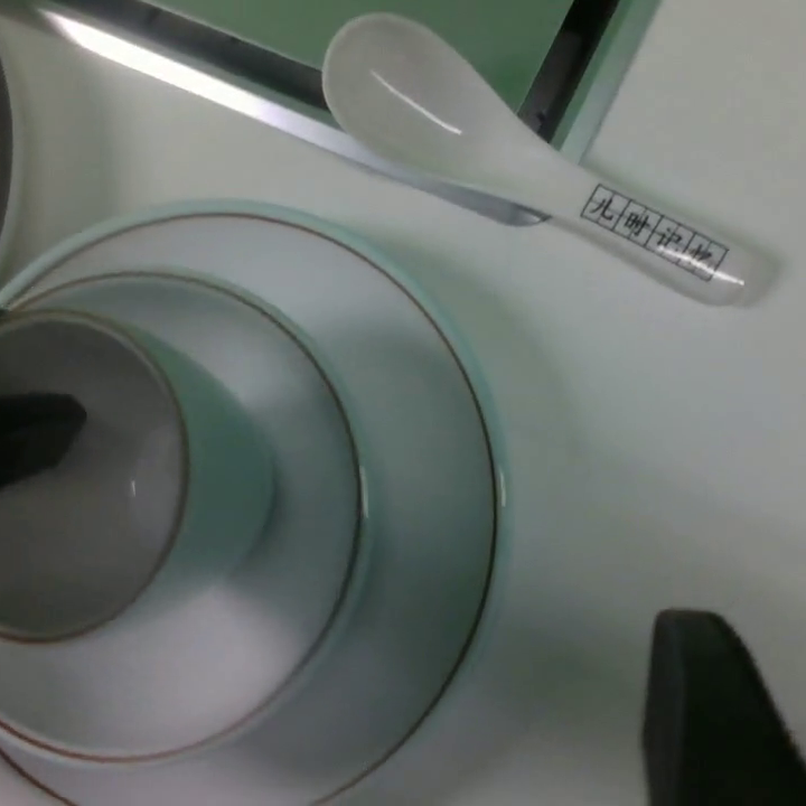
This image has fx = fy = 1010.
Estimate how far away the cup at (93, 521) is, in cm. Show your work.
True size ≈ 6.6 cm
Opposite edges: (84, 633), (111, 321)
Size in pixels = √((111 − 84)² + (633 − 321)²) = 313 px
Depth = focal length × true size / size in pixels = 1010 × 6.6 / 313 = 21.3 cm
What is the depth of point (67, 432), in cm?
21.9
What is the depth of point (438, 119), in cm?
28.3
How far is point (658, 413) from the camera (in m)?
0.28
